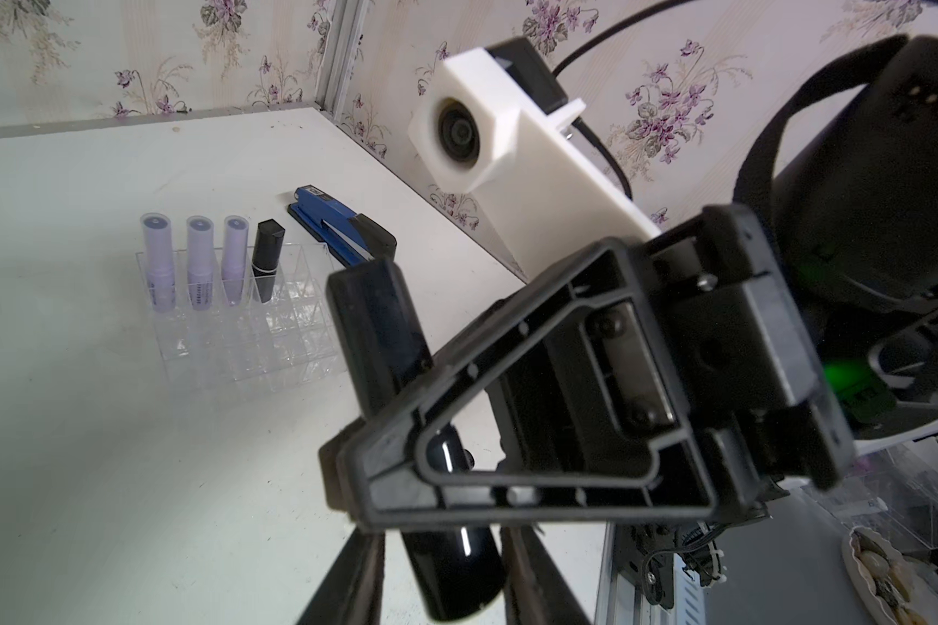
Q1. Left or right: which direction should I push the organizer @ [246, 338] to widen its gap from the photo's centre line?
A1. Left

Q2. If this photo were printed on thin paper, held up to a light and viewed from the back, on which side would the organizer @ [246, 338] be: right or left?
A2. Right

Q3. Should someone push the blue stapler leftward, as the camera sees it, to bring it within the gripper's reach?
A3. No

